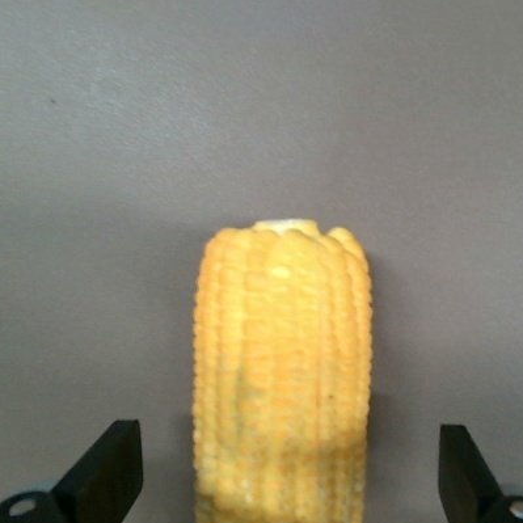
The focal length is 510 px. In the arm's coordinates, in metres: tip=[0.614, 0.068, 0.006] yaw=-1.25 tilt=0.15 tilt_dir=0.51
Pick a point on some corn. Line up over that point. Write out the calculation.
Corn: at (282, 313)
Spot straight below the gripper: (295, 435)
Offset right in the image ≈ 0.000 m
Offset up in the image ≈ 0.042 m
Image right, in the arm's axes = (cos(yaw), sin(yaw)) = (cos(-1.25), sin(-1.25)) = (0.315, -0.949)
Image up, in the arm's axes = (-sin(yaw), cos(yaw)) = (0.949, 0.315)
Move = offset right * image right + offset up * image up = 0.000 * (0.315, -0.949) + 0.042 * (0.949, 0.315) = (0.040, 0.013) m
Target = tip + move = (0.614, 0.068) + (0.040, 0.013) = (0.654, 0.081) m
Length of the move = sqrt(0.040^2 + 0.013^2) = 0.042 m
Lined up before the move (within 0.02 m)? 0.042 >= 0.02, so no
